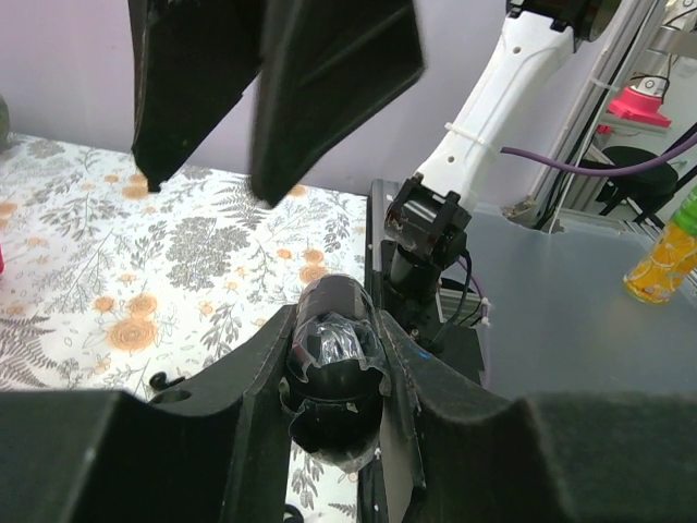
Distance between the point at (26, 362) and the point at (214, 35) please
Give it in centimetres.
37
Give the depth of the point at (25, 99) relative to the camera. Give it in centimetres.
71
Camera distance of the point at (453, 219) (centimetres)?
44
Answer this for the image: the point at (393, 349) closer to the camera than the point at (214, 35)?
yep
